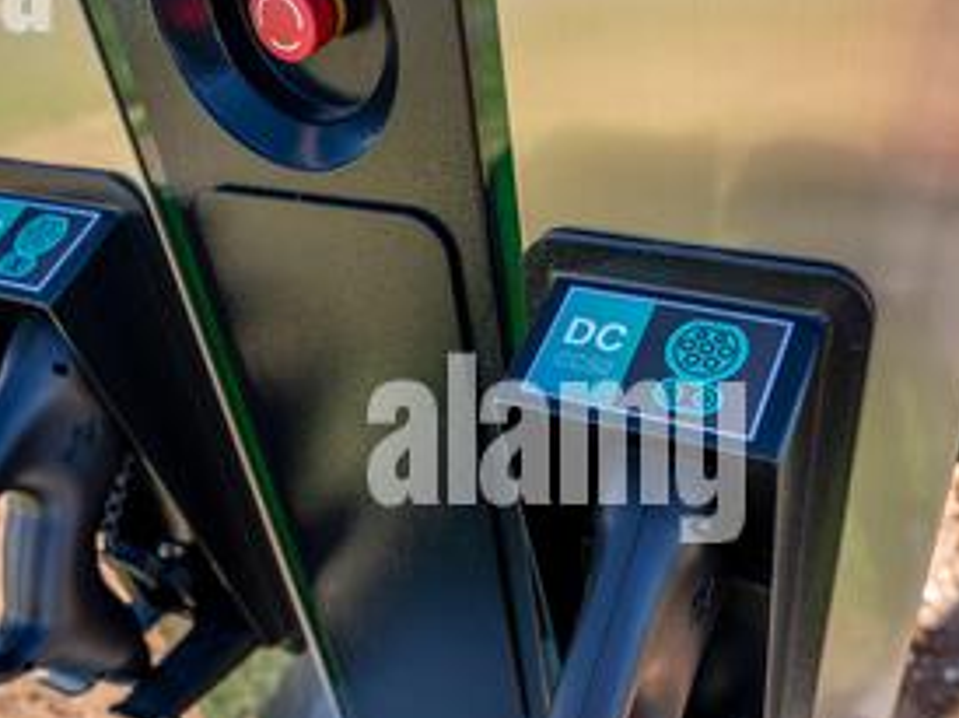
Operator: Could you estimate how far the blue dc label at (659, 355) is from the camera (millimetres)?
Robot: Roughly 707 millimetres
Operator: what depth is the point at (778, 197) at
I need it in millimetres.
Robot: Roughly 717 millimetres
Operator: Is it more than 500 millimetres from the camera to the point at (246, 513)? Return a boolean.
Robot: True
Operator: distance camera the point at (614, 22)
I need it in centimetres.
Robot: Roughly 69.9 centimetres
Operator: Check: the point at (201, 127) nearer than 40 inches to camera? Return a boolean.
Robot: True
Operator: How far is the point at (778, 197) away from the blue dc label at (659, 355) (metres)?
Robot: Roughly 0.090 metres
